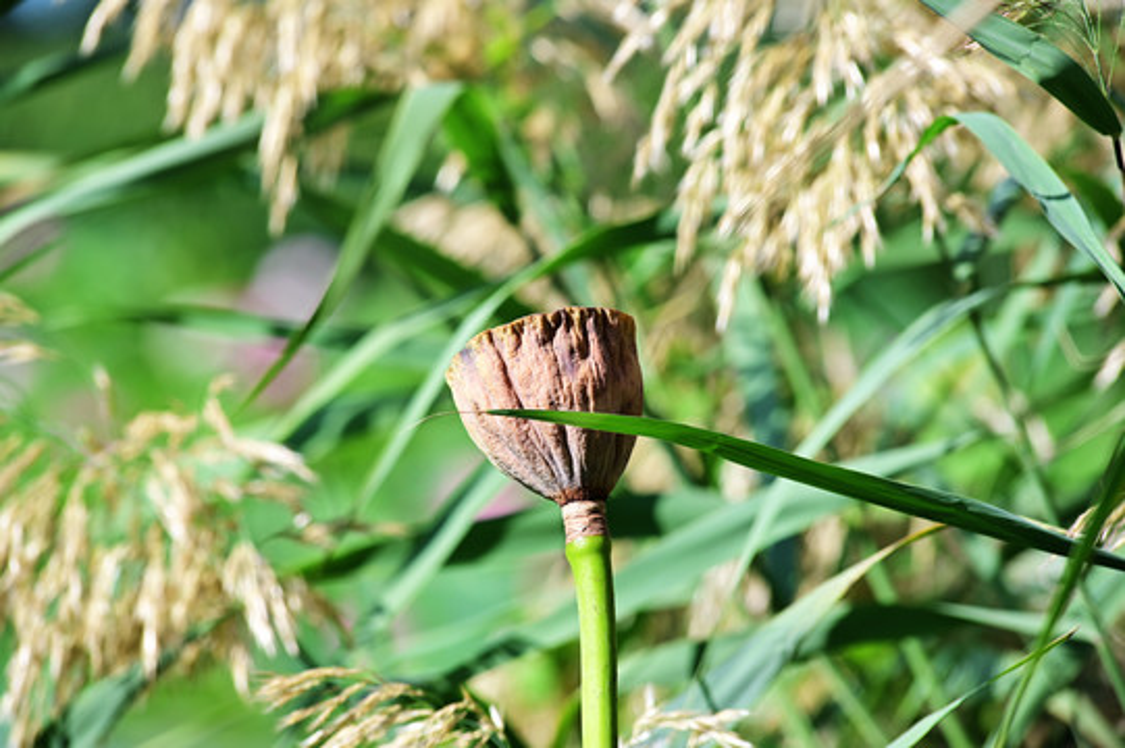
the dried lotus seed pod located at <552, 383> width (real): 2.9 in
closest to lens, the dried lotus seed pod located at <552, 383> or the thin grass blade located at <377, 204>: the dried lotus seed pod
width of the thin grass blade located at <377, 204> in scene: 0.7 in
